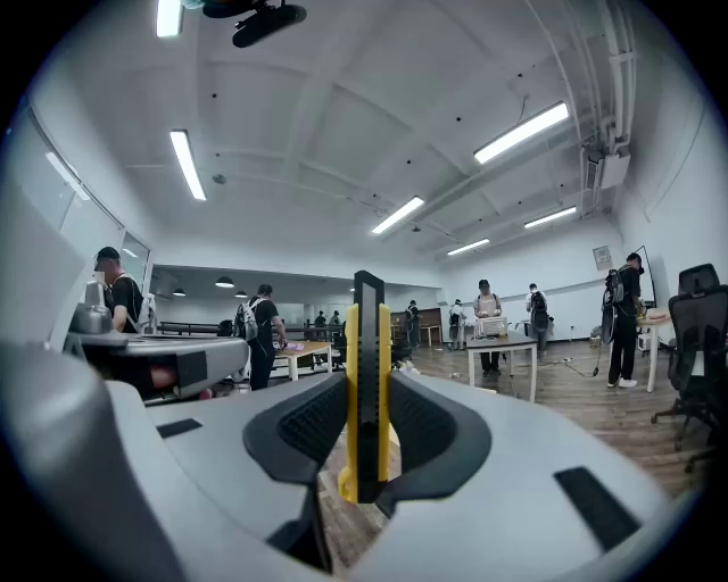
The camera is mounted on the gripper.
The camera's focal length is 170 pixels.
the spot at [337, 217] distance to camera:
3.93 metres.
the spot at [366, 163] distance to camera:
2.48 metres.
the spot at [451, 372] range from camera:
2.91 metres.
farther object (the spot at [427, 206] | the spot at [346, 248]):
The spot at [346, 248].
